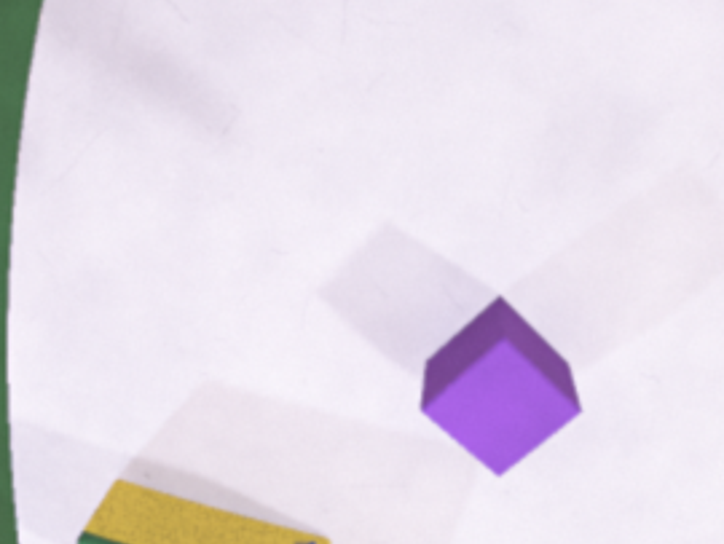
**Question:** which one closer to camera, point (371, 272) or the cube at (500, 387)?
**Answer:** Pretty sure it's the cube at (500, 387).

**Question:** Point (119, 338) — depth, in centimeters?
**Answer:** Around 25.2 cm.

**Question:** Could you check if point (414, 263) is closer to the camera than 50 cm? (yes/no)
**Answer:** Yes.

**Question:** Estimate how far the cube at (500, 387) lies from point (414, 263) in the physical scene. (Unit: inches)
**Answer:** About 2.0 in apart.

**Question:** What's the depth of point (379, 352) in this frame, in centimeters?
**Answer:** It's about 23.9 cm away.

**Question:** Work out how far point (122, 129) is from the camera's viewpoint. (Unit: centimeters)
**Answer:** 22.6 cm, roughly.

